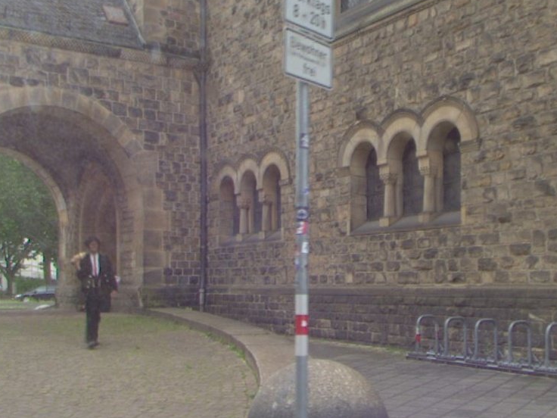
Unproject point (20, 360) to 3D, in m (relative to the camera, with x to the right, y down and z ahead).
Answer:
(-4.01, 2.27, 11.47)

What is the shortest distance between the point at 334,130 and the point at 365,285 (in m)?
3.15

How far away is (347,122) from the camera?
14630mm

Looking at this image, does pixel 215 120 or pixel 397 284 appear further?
pixel 215 120

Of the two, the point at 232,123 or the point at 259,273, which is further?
the point at 232,123

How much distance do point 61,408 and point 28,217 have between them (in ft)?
228

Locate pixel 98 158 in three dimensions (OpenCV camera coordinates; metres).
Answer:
(-4.88, -1.29, 20.49)

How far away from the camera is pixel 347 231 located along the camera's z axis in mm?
14462

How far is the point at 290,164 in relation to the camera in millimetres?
16215

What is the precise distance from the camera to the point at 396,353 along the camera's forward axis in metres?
12.5

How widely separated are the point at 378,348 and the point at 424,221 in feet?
7.64

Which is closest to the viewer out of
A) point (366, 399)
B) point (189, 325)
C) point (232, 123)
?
point (366, 399)

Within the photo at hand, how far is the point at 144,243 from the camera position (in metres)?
18.5

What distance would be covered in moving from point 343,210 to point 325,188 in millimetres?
775

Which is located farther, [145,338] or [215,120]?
[215,120]

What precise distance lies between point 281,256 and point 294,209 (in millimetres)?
1091

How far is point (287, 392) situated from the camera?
613 cm

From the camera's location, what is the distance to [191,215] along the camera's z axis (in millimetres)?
19288

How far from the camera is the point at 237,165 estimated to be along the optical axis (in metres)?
18.1

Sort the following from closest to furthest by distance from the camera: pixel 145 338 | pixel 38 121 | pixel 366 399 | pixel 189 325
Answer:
pixel 366 399
pixel 145 338
pixel 189 325
pixel 38 121

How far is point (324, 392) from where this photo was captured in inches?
239

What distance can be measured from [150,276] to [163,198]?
6.39 feet

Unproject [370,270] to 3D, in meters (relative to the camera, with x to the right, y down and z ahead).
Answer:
(1.72, 1.11, 13.82)
